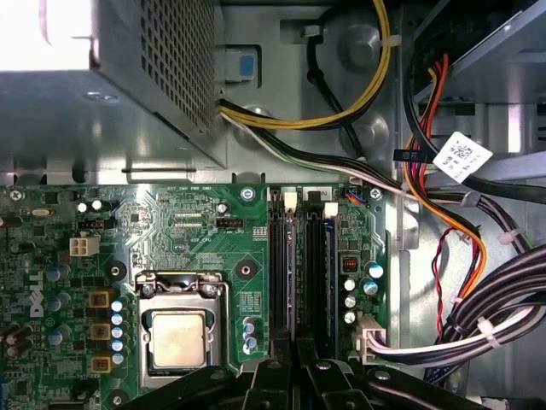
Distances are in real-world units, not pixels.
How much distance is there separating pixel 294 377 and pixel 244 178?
118 millimetres

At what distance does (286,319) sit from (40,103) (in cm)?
14.8

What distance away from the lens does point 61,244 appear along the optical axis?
0.19 m

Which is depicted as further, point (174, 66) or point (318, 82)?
point (318, 82)

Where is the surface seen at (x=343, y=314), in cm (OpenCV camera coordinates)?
(3.9, 5.7, 18.3)

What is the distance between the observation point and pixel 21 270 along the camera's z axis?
193mm

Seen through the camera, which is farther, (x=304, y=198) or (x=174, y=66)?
(x=304, y=198)

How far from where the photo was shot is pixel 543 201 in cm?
12.0

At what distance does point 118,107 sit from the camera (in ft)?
0.24

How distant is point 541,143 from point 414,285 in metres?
0.11

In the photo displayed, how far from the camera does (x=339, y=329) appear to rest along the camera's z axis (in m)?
0.18

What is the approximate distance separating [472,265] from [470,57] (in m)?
0.11

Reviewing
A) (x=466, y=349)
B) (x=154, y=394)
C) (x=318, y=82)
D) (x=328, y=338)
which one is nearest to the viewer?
(x=154, y=394)

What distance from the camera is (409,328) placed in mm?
203

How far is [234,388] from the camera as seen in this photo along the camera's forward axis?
10.0 centimetres

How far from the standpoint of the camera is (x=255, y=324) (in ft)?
0.62

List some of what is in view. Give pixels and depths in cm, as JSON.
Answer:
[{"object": "power supply", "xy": [51, 33], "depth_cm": 5.1}]

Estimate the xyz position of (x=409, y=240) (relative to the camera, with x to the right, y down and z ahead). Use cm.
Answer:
(8.1, 1.9, 19.8)
